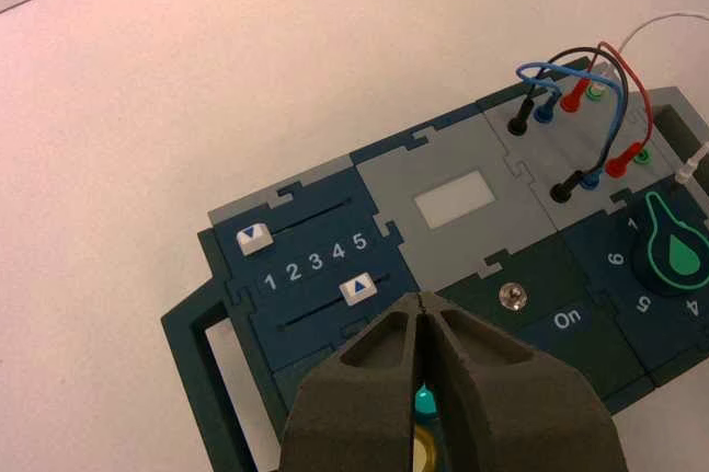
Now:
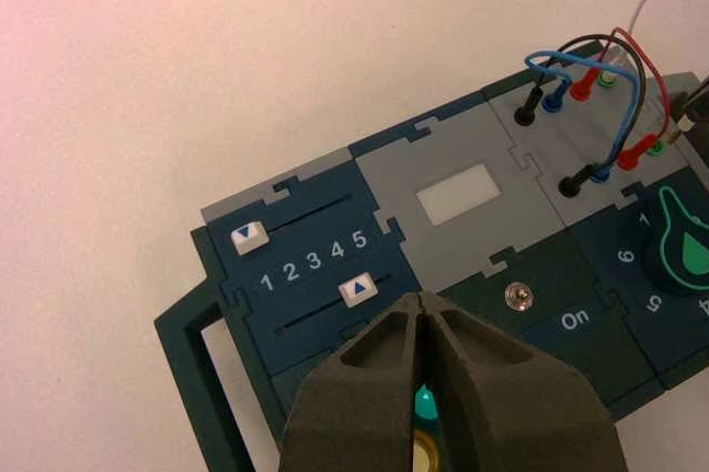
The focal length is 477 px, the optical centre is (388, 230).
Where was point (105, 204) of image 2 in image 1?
[113, 210]
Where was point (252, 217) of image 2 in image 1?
[258, 218]
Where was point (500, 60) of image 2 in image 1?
[497, 78]
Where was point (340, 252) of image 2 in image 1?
[341, 253]
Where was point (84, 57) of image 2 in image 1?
[96, 71]
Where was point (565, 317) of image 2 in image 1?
[558, 316]
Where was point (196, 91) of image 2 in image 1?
[203, 104]
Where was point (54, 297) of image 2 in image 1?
[60, 300]
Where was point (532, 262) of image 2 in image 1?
[525, 263]
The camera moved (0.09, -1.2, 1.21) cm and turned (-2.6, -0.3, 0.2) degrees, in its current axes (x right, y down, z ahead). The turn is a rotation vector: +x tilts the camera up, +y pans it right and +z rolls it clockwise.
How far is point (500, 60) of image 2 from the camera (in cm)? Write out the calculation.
Same point in image 1: (497, 78)
Lens distortion: small
Without the rotation = (497, 78) rotated by (2.6, 0.3, -0.2) degrees = (501, 53)
Parallax in y = 53 - 60 = -7 px, too small to triangulate
Estimated depth ≈ 43.1 cm
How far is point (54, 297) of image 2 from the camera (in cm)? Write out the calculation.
Same point in image 1: (60, 300)
Lens distortion: small
Without the rotation = (60, 300) rotated by (2.6, 0.3, -0.2) degrees = (66, 279)
Parallax in y = 279 - 297 = -18 px
Pixels from centre = 279 - 230 = 49 px
Depth = (focal length · move down - pixels from centre · move ahead) / parallax = (477 · (-1.2) - 49 · 1.21) / (-18) = (-572.4 - 59.29) / (-18) = -631.69 / (-18) = 35.1 cm
